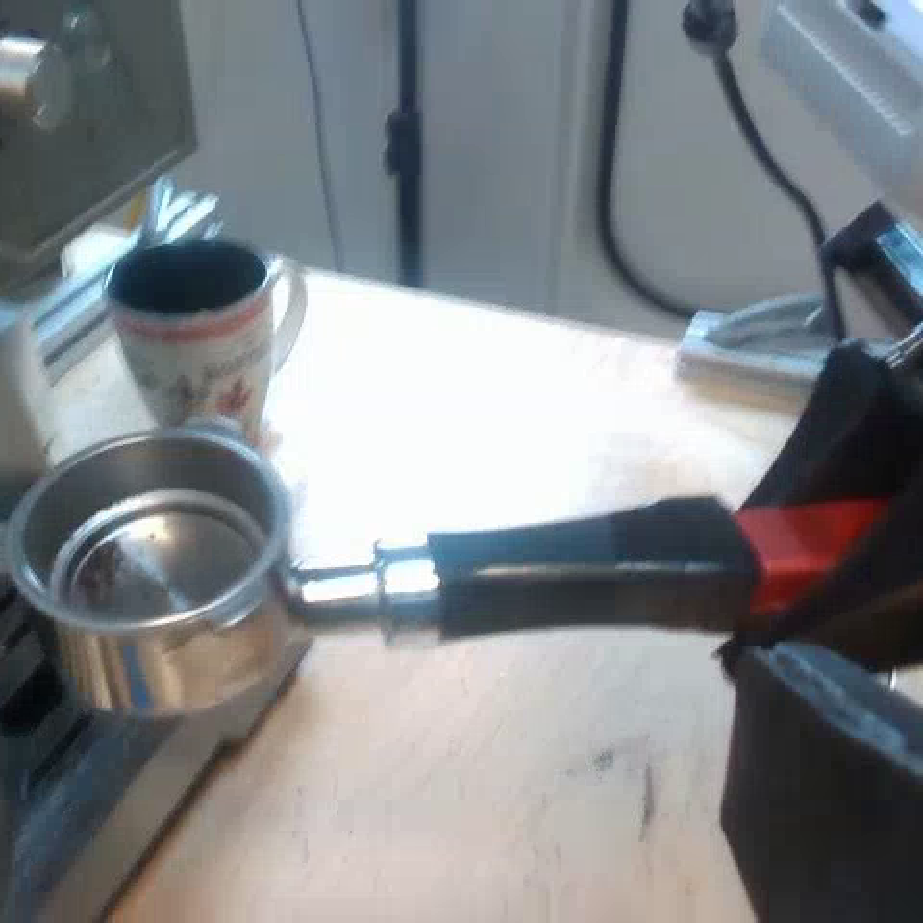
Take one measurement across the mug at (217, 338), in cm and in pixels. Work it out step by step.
Real size ≈ 7.9 cm
Endpoints: (119, 336), (276, 340)
Apparent size = √((276 − 119)² + (340 − 336)²) = 157 px
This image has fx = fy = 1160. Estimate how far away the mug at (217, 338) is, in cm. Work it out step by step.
Distance from the camera = focal length × real size ÷ apparent size = 1160 × 7.9 ÷ 157 = 58.4 cm
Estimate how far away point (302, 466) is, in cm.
60.2
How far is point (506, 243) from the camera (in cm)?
146.3
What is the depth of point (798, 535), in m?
0.288
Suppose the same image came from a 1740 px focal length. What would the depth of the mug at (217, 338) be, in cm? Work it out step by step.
Distance from the camera = focal length × real size ÷ apparent size = 1740 × 7.9 ÷ 157 = 87.6 cm
